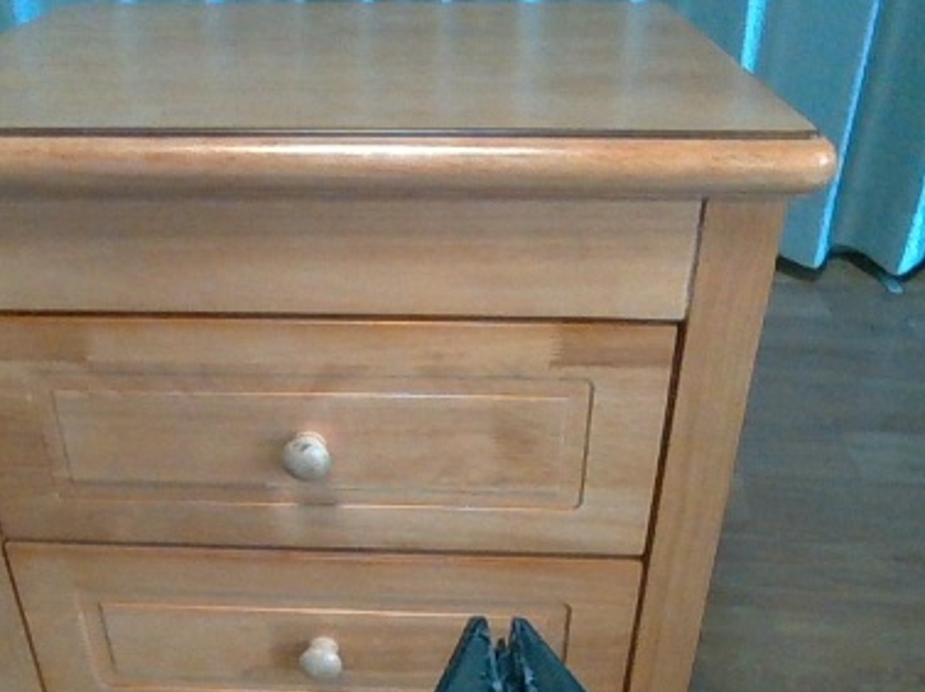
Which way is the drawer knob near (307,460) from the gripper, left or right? left
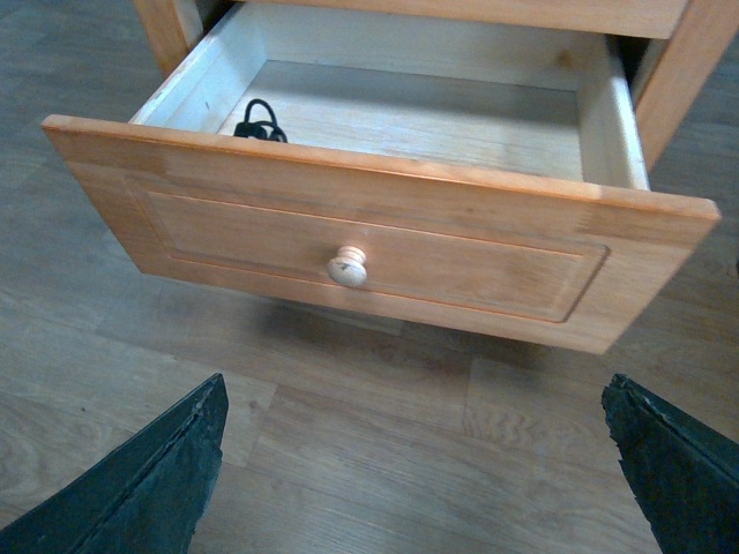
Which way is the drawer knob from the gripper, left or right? left
